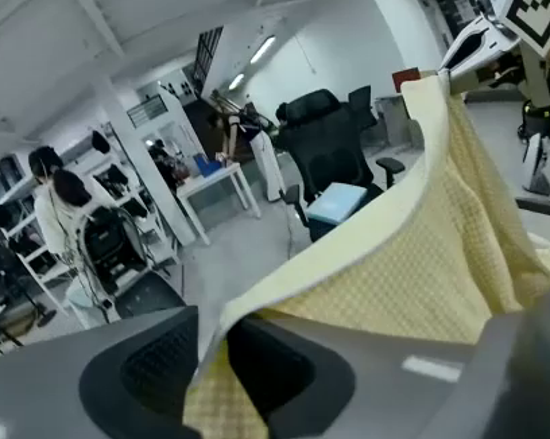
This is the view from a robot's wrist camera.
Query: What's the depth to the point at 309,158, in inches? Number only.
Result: 54.0
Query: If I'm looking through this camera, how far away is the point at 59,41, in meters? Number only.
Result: 0.806
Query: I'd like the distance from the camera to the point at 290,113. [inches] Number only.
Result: 49.5
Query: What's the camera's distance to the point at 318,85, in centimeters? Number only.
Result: 384.9
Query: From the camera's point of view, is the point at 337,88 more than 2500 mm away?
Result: yes
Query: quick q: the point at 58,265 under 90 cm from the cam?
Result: no
